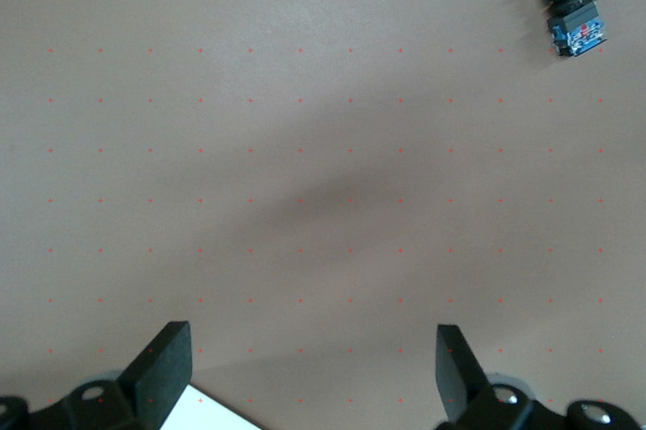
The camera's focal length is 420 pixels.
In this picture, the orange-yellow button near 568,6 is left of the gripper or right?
right

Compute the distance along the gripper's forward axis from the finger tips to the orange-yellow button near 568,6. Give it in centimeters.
24 cm

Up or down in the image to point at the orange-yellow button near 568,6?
up

